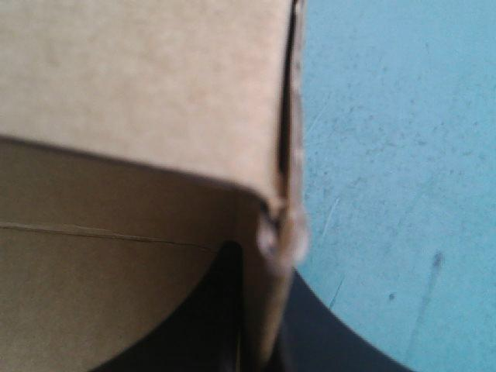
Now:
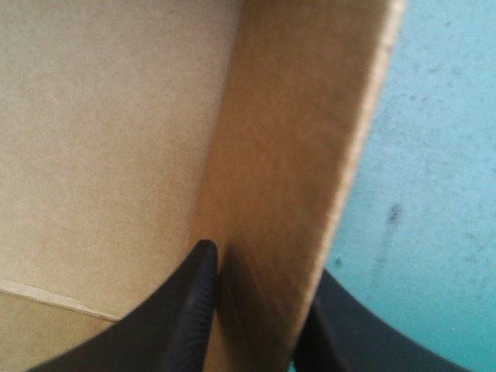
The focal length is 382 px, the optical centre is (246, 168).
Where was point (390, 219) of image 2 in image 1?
[435, 264]
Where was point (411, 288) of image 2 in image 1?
[451, 327]
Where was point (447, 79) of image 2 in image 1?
[476, 161]
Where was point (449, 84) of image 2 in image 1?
[477, 165]
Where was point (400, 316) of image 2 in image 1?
[441, 353]
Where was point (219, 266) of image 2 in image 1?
moved
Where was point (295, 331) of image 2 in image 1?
on the gripper
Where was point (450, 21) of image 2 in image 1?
[477, 122]
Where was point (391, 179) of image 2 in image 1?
[436, 231]
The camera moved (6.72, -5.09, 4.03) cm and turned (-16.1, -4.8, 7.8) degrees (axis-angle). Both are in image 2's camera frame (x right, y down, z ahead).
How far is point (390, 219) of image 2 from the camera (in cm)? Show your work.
Same point in image 1: (435, 264)
Lens distortion: small
Corrected for the turn = (435, 264) rotated by (16.1, 4.8, -7.8) degrees = (476, 128)
Parallax in y = 128 − 219 = -91 px
Pixels from centre = 128 − 168 = -40 px
Depth = (focal length × move down − pixels from centre × move ahead) / parallax = (382 × (-5.09) − (-40) × 4.03) / (-91) = (-1944.38 − (-161.2)) / (-91) = -1783.18 / (-91) = 19.6 cm
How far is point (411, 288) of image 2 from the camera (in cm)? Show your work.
Same point in image 1: (451, 327)
Lens distortion: small
Corrected for the turn = (451, 327) rotated by (16.1, 4.8, -7.8) degrees = (492, 186)
Parallax in y = 186 − 288 = -102 px
Pixels from centre = 186 − 168 = 18 px
Depth = (focal length × move down − pixels from centre × move ahead) / parallax = (382 × (-5.09) − 18 × 4.03) / (-102) = (-1944.38 − 72.54) / (-102) = -2016.92 / (-102) = 19.8 cm
